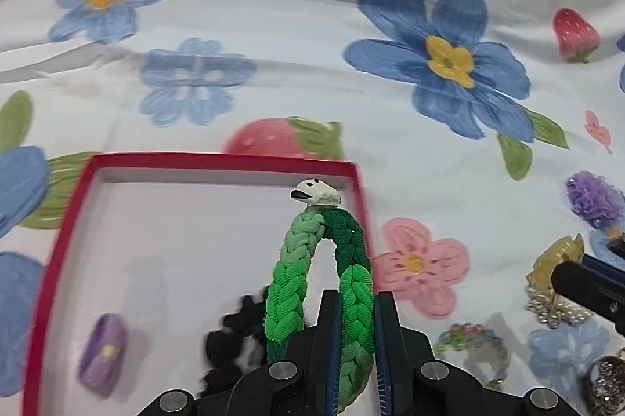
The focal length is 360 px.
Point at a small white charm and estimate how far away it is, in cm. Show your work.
Pixel: (313, 192)
Edges: (293, 190), (338, 193)
Apparent size = √((338 - 293)² + (193 - 190)²) = 45 px
True size ≈ 1.8 cm
Distance from the camera = focal length × true size / apparent size = 360 × 1.8 / 45 = 14.4 cm
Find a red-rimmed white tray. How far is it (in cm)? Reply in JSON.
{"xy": [164, 239], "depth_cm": 22.4}
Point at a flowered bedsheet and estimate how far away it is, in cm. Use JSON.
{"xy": [416, 14], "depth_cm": 42.2}
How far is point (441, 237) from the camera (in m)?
0.282
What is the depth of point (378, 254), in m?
0.262
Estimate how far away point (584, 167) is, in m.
0.425
